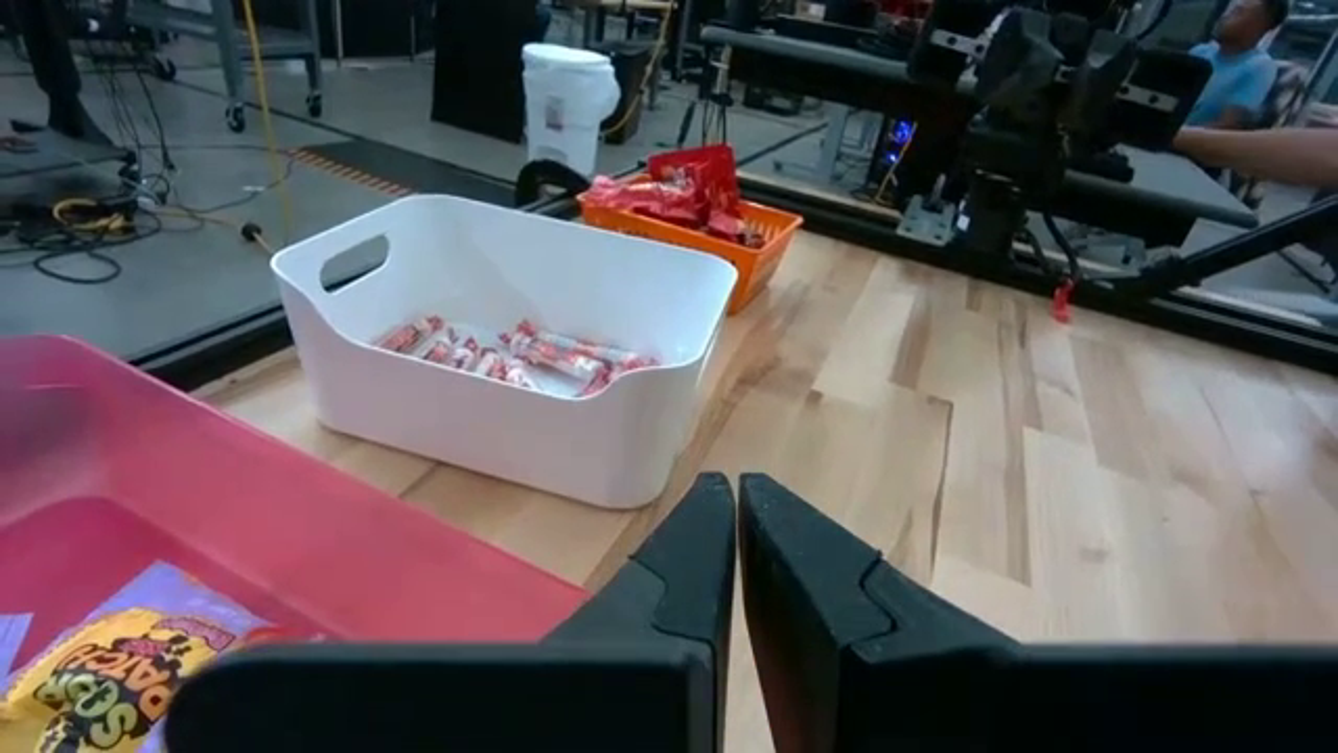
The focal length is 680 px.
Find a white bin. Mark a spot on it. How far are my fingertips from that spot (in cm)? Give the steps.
Where the fingertips would meet: pixel (737, 501), depth ≈ 11.0 cm
White bin: pixel (490, 264), depth ≈ 40.5 cm
Ahead = object depth - fingertip depth = 40.5 - 11.0 = 29.5 cm
Right of the fingertips ≈ -12.0 cm
Down from the fingertips ≈ -9.0 cm
Total distance = √(ahead² + right² + down²) = √(29.5² + (-12.0)² + (-9.0)²) = 33.1 cm
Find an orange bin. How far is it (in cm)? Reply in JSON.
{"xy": [764, 258], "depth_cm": 48.6}
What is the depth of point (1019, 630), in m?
0.283
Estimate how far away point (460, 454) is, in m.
0.310
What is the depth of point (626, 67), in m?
4.018
